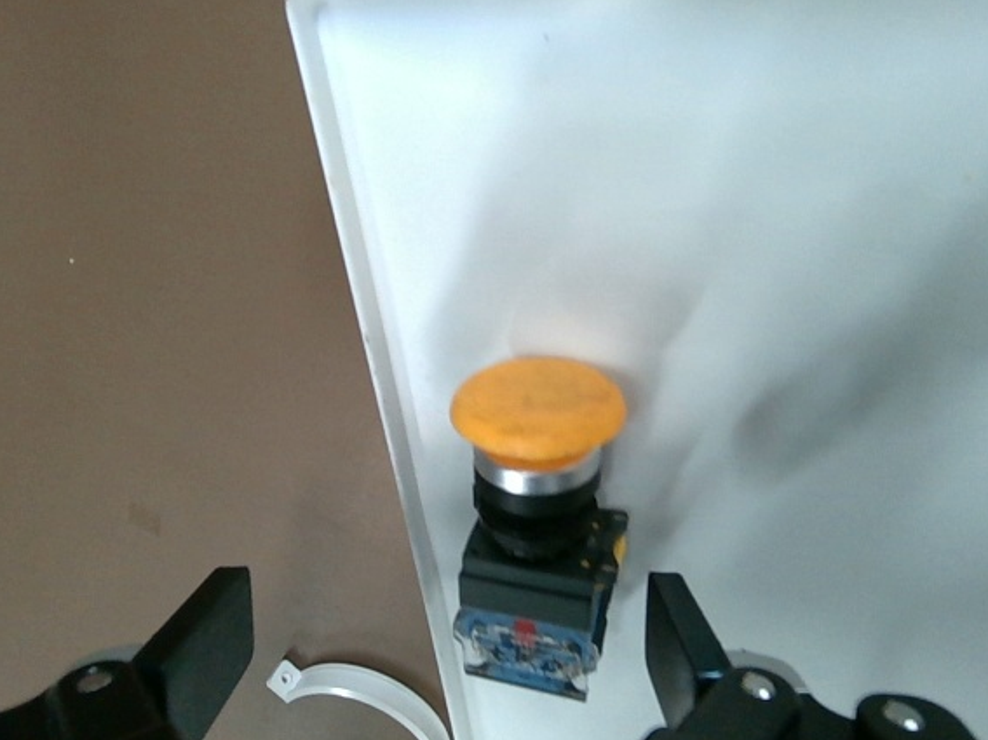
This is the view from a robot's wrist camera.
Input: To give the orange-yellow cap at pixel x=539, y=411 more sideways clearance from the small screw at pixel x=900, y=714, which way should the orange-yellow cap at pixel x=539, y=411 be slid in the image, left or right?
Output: Left.
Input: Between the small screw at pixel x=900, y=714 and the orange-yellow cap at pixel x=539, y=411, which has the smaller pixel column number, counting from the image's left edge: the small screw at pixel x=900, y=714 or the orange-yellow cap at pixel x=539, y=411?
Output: The orange-yellow cap.
